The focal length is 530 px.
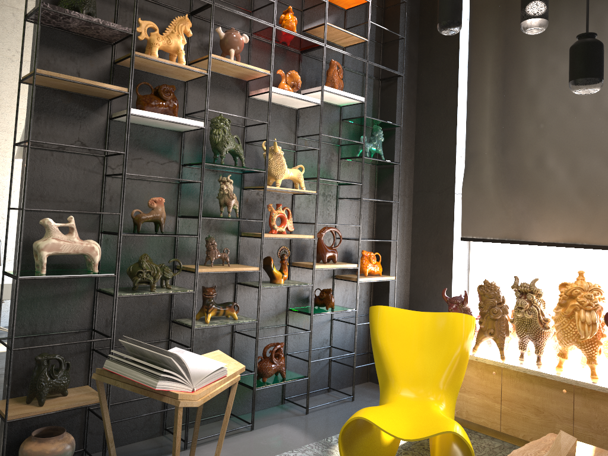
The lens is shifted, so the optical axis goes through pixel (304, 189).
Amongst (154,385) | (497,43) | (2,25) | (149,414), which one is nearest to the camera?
(154,385)

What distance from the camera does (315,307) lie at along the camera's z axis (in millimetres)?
4150

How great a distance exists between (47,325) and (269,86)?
6.58 feet

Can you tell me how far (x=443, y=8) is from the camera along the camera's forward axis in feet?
8.67

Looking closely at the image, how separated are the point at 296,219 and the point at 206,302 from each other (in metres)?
1.07

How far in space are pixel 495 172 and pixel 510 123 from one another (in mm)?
413

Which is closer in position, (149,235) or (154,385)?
(154,385)

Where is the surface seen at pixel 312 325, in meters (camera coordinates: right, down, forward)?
(0.06, 0.99, 3.85)

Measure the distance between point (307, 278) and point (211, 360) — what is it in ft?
4.97

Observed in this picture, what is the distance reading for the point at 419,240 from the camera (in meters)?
4.78

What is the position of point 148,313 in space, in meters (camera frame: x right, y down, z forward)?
(-0.97, 0.77, 3.27)

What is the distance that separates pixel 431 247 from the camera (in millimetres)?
4685

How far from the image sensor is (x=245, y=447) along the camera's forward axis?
127 inches

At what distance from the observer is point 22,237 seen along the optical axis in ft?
9.18

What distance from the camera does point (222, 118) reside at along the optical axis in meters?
3.41

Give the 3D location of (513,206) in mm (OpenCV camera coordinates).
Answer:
(1665, 135, 4166)

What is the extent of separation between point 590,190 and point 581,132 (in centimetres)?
43

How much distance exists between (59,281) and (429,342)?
2172mm

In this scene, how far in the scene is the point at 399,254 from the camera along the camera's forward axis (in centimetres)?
473

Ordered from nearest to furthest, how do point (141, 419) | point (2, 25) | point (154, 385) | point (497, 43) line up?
point (154, 385) < point (2, 25) < point (141, 419) < point (497, 43)

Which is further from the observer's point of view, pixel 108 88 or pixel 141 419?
pixel 141 419

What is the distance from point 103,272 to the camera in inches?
114
